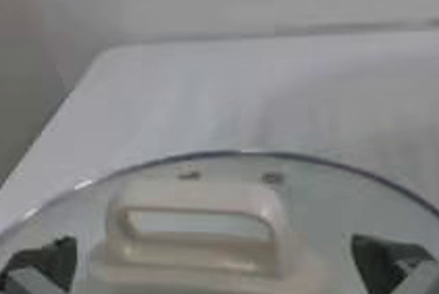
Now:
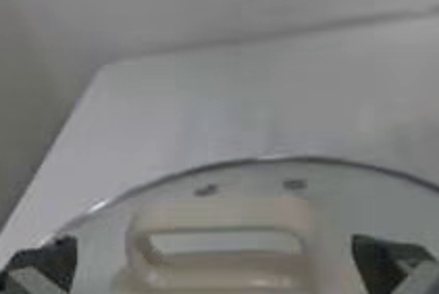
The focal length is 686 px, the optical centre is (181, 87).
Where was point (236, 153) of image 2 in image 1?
[222, 145]
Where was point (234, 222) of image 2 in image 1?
[206, 206]
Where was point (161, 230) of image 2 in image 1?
[140, 209]
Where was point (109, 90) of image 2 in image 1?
[107, 75]
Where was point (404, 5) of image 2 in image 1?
[401, 16]
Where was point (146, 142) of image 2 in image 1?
[138, 127]
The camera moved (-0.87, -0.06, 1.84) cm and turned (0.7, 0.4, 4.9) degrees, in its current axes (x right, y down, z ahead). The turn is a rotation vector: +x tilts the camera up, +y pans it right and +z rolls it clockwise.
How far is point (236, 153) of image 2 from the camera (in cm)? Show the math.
Same point in image 1: (222, 145)
Lens distortion: small
With the camera's turn undone = (222, 145) rotated by (-0.7, -0.4, -4.9) degrees = (222, 150)
Parallax in x = 222 - 236 = -14 px
Pixels from centre = 222 - 181 = 41 px
Depth = (focal length × move right - pixels from centre × move ahead) / parallax = (686 × (-0.87) - 41 × 1.84) / (-14) = (-596.82 - 75.44) / (-14) = -672.26 / (-14) = 48.0 cm
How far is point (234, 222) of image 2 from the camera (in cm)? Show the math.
Same point in image 1: (206, 206)
Lens distortion: small
With the camera's turn undone = (206, 206) rotated by (-0.7, -0.4, -4.9) degrees = (212, 212)
Parallax in x = 212 - 234 = -22 px
Pixels from centre = 212 - 181 = 31 px
Depth = (focal length × move right - pixels from centre × move ahead) / parallax = (686 × (-0.87) - 31 × 1.84) / (-22) = (-596.82 - 57.04) / (-22) = -653.86 / (-22) = 29.7 cm
